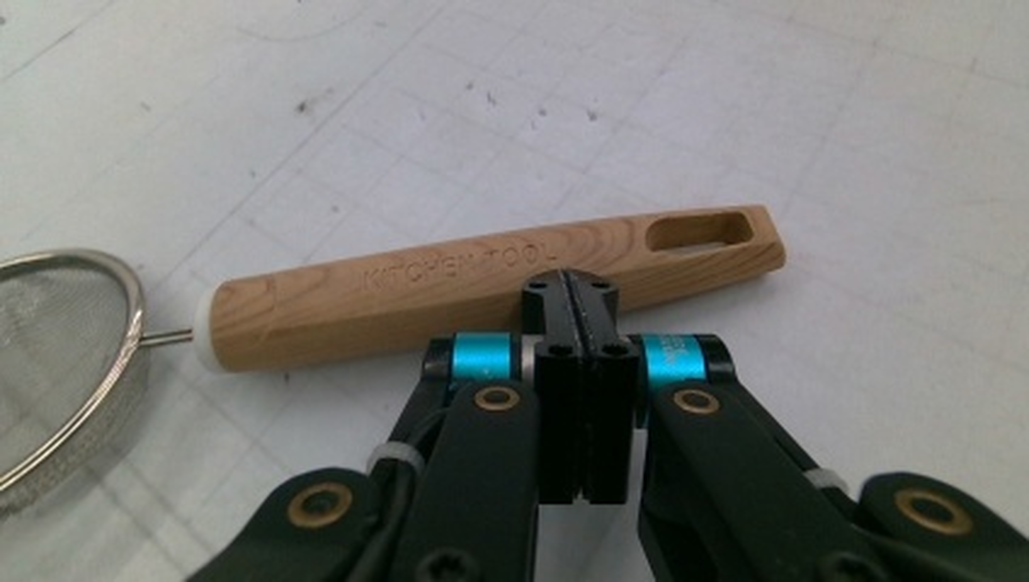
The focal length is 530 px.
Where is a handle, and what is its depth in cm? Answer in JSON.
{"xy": [486, 284], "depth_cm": 9.5}
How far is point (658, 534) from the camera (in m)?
0.070
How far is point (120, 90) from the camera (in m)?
0.177
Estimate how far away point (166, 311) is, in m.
0.132
